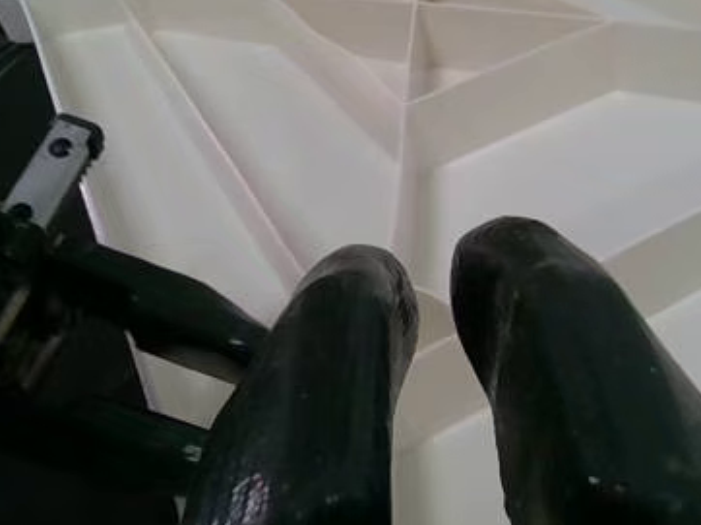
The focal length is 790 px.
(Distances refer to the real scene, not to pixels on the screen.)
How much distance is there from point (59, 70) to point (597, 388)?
1.363 ft

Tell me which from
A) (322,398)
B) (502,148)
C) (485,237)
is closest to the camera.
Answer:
(322,398)

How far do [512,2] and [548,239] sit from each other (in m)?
0.369

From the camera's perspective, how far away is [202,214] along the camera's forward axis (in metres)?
0.282

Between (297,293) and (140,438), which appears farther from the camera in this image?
(140,438)

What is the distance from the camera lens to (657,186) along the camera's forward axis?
0.259 meters

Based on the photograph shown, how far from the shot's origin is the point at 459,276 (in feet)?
0.311

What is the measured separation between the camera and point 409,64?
349 millimetres

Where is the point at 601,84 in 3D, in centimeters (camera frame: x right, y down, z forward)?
(10.1, -7.2, 30.9)

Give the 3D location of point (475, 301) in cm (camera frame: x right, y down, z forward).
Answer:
(1.4, 0.4, 9.1)

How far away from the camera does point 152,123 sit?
0.347 m

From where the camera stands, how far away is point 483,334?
0.089 metres

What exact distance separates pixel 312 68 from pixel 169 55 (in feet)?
0.351

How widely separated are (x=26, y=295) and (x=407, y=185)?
0.134 m

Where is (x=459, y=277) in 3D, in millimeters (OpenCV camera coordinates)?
(13, 2, 95)

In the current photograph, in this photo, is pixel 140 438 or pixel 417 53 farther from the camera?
pixel 417 53

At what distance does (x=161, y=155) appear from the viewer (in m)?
0.320

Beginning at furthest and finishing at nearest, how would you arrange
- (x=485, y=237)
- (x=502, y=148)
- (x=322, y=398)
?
(x=502, y=148)
(x=485, y=237)
(x=322, y=398)

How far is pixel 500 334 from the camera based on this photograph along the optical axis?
83mm

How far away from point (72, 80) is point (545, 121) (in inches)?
10.13

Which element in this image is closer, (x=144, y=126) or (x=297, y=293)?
(x=297, y=293)

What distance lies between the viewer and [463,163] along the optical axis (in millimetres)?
295
